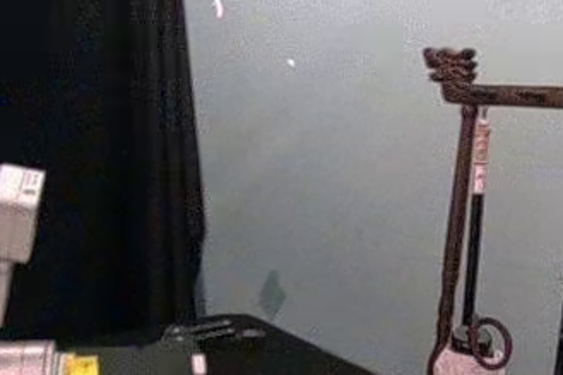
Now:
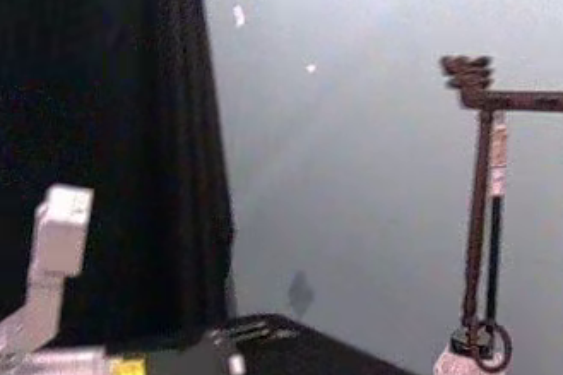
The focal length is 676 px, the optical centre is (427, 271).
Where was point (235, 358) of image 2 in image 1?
[196, 358]
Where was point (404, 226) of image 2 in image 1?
[381, 228]
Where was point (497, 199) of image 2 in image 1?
[477, 197]
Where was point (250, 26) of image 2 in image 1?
[229, 19]
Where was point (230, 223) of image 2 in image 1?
[202, 222]
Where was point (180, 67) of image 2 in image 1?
[156, 59]
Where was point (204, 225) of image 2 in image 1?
[176, 222]
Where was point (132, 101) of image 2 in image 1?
[104, 92]
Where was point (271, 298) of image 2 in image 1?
[242, 299]
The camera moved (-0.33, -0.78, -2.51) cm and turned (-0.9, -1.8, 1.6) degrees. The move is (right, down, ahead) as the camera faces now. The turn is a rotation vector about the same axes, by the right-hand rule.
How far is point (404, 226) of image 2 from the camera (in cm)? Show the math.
Match in image 1: (381, 228)
Lens distortion: small
Without the rotation = (381, 228) rotated by (0.9, 1.8, -1.6) degrees = (401, 218)
Shift in y = 218 - 226 = -8 px, too small to triangulate
Estimated depth ≈ 82.2 cm
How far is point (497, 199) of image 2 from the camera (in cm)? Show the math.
Match in image 1: (477, 197)
Lens distortion: small
Without the rotation = (477, 197) rotated by (0.9, 1.8, -1.6) degrees = (496, 184)
Shift in y = 184 - 199 = -15 px
Pixels from centre = 184 - 271 = -87 px
Depth = (focal length · move down - pixels from centre · move ahead) / shift = (676 · (-0.78) - (-87) · (-2.51)) / (-15) = (-527.28 - 218.37) / (-15) = -745.65 / (-15) = 49.7 cm
